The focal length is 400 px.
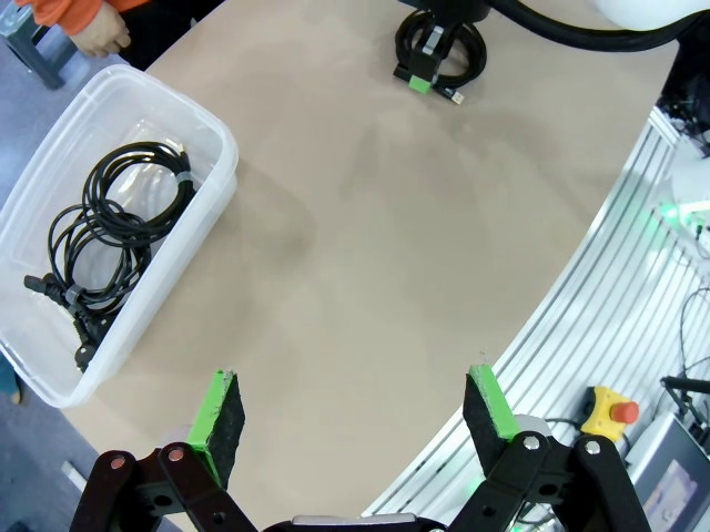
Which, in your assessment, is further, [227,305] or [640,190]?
[640,190]

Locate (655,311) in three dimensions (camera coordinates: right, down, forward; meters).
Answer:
(0.583, 0.075, 0.621)

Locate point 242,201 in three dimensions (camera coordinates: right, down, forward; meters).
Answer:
(-0.128, -0.083, 0.449)

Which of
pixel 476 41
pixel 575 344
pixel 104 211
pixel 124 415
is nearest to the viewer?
pixel 104 211

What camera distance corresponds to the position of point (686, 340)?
0.622 m

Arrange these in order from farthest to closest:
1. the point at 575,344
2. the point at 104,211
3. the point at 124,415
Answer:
the point at 575,344
the point at 124,415
the point at 104,211

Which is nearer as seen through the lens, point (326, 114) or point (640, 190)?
point (326, 114)

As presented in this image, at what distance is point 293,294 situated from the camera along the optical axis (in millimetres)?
443

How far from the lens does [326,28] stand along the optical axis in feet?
1.560

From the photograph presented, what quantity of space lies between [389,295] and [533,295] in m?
0.179

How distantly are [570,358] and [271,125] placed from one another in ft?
1.925

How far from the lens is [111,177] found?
393 millimetres

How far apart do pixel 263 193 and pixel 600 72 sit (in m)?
0.547

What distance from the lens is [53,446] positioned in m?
1.209

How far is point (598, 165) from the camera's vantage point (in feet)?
1.575

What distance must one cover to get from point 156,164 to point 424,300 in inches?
14.20

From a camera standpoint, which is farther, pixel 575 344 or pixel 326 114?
pixel 575 344

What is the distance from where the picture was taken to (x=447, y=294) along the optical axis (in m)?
0.453

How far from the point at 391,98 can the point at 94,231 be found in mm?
391

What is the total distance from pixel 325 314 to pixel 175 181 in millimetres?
239

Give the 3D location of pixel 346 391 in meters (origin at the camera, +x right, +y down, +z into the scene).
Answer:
(-0.008, 0.133, 0.437)

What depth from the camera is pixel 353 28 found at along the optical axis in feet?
1.566

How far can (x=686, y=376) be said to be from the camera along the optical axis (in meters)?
0.610
